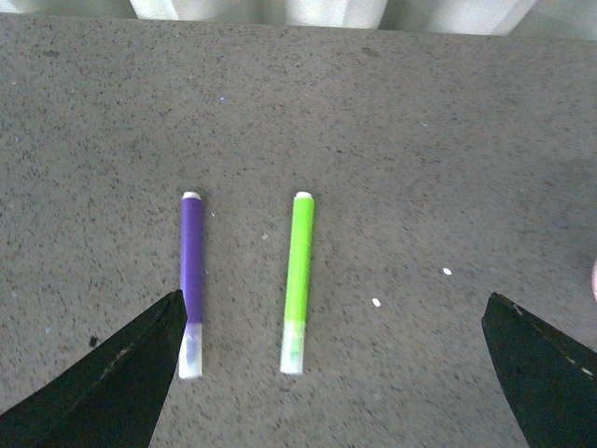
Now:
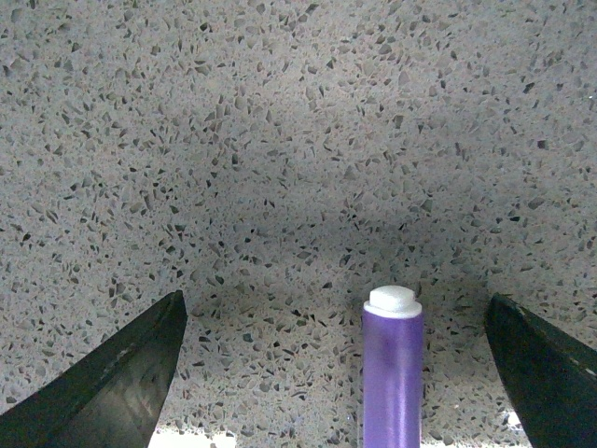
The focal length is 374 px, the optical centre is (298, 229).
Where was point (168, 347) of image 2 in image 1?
on the gripper
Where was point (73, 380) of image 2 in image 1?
on the gripper
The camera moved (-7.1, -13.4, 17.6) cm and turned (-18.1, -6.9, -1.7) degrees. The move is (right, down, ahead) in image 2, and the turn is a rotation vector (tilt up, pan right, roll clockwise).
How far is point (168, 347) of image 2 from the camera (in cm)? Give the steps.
Match in image 1: it moves with the camera, so can't triangulate
Depth by eye ~ 8.8 cm
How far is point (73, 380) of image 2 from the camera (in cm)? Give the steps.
Match in image 1: it moves with the camera, so can't triangulate
Depth by eye ~ 6.5 cm
